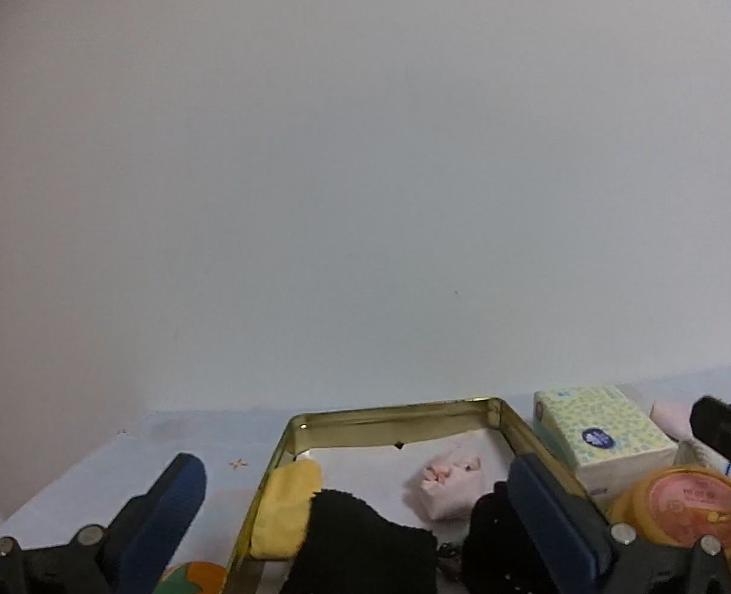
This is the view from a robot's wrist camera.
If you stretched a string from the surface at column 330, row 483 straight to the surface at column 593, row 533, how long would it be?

about 24.9 cm

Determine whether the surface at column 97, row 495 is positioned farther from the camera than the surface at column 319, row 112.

no

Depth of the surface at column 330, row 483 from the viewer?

about 27.0 cm

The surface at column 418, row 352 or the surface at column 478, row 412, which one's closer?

the surface at column 478, row 412

